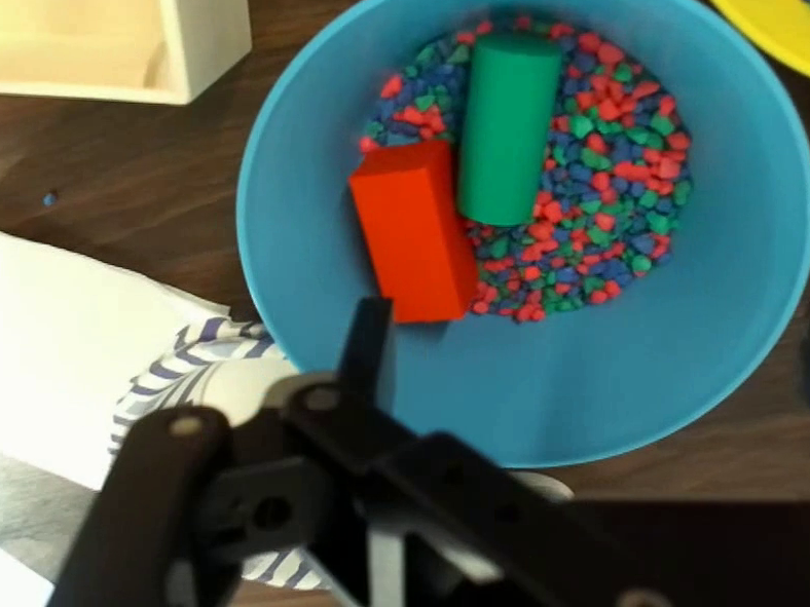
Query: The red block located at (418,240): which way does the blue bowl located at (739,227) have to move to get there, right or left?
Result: left
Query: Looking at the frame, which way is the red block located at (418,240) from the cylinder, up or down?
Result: down
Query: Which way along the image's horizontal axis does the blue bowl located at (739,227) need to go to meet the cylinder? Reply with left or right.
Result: left
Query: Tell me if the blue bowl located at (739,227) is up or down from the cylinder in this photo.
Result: down
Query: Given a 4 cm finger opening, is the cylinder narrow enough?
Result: yes
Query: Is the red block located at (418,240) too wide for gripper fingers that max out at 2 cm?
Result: yes
